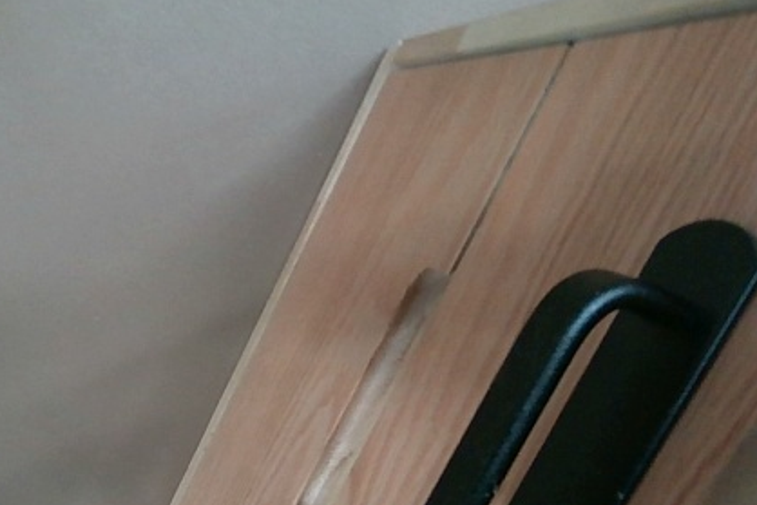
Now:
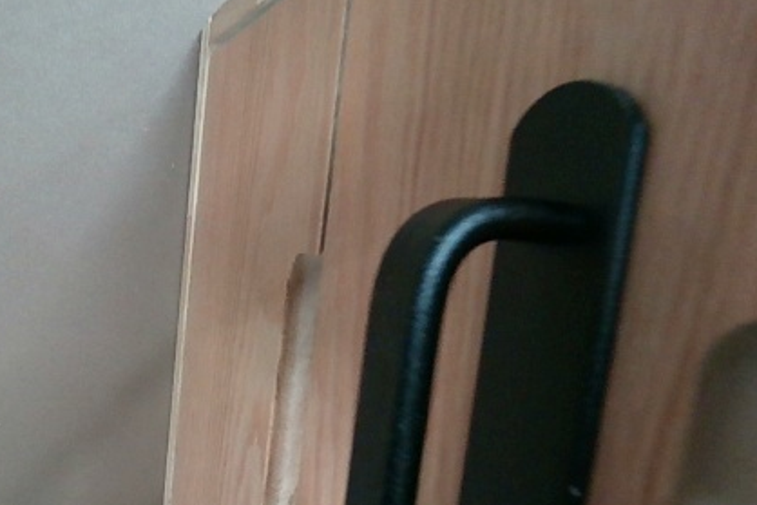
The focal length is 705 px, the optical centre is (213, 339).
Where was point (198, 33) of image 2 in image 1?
[383, 49]
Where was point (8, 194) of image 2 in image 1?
[177, 129]
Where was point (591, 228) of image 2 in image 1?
[698, 324]
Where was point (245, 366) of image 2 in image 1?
[339, 342]
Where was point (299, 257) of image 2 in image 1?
[426, 271]
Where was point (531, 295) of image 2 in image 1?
[634, 356]
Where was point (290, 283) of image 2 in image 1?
[410, 288]
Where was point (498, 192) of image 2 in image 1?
[631, 277]
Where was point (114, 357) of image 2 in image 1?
[211, 297]
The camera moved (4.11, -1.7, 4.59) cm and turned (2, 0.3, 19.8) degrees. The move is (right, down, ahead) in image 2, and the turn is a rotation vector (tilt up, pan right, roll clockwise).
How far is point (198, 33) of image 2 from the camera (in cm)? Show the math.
In image 1: (383, 49)
Lens distortion: small
Corrected for the turn = (383, 49) rotated by (-2, -0.3, -19.8) degrees = (274, 38)
Shift in x = 274 - 198 = 76 px
Pixels from centre = 274 - 213 = 61 px
Depth = (focal length * move right - pixels from centre * move ahead) / shift = (705 * 4.11 - 61 * 4.59) / 76 = (2897.55 - 279.99) / 76 = 2617.56 / 76 = 34.4 cm
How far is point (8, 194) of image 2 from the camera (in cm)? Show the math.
In image 1: (177, 129)
Lens distortion: small
Corrected for the turn = (177, 129) rotated by (-2, -0.3, -19.8) degrees = (109, 180)
Shift in x = 109 - 8 = 101 px
Pixels from centre = 109 - 213 = -104 px
Depth = (focal length * move right - pixels from centre * move ahead) / shift = (705 * 4.11 - (-104) * 4.59) / 101 = (2897.55 - (-477.36)) / 101 = 3374.91 / 101 = 33.4 cm
